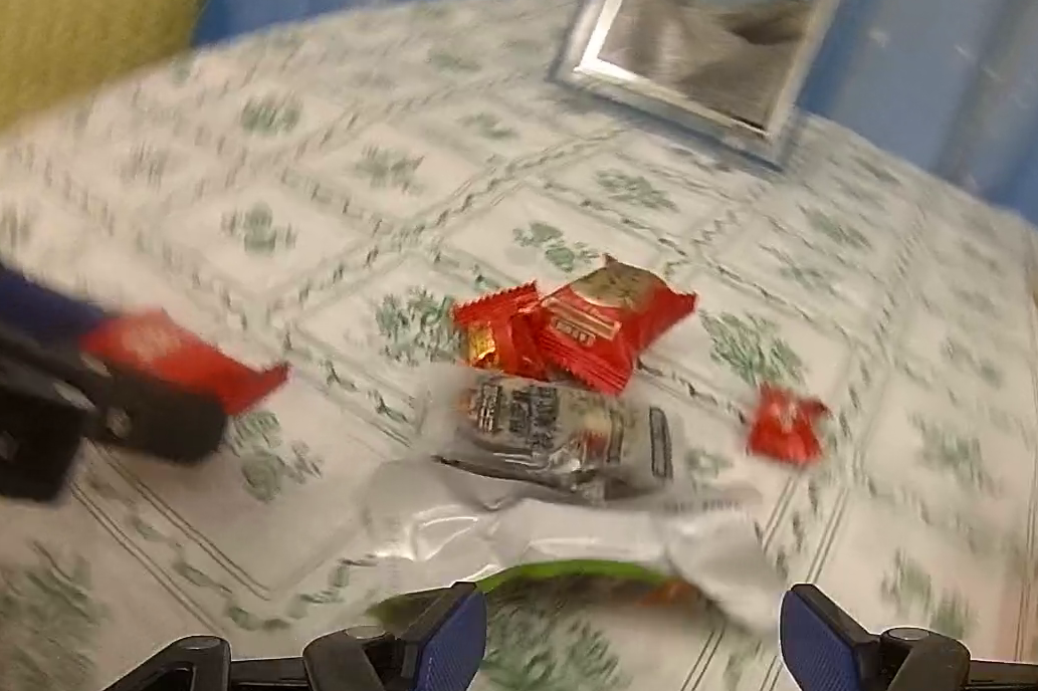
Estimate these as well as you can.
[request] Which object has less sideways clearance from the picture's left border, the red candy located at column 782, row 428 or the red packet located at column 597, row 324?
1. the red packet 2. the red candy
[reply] 1. the red packet
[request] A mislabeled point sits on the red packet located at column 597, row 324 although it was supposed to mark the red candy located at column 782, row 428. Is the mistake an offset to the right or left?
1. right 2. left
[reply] 2. left
